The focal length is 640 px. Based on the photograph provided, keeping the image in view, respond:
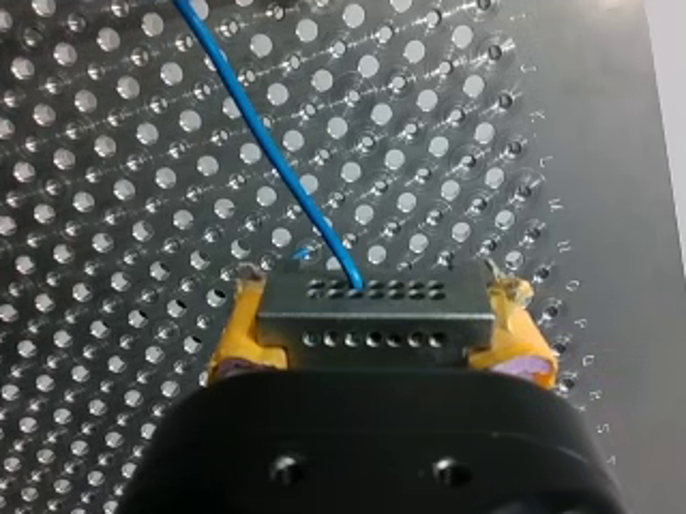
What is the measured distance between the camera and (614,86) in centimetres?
26.3

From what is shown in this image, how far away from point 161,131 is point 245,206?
0.156ft

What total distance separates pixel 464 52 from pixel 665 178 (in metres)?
0.104

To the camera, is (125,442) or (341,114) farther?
(125,442)

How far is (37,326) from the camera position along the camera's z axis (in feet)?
1.054

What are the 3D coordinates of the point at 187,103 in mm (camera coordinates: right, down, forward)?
(-66, -66, 279)

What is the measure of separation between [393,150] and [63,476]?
24.8 centimetres

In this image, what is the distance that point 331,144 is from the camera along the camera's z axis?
28.0cm

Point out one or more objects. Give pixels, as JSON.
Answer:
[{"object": "taut cable", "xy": [264, 138]}]

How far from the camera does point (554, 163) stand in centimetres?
27.5

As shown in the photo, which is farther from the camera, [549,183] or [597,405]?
[597,405]

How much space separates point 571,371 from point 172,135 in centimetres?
21.6

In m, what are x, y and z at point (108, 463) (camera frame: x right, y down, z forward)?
(-0.124, 0.110, 0.346)

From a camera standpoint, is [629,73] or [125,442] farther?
[125,442]

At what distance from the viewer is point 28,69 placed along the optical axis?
0.280 meters

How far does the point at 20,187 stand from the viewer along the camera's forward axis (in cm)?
29.8

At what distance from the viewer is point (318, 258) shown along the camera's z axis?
29.7cm

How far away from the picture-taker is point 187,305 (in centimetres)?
31.1
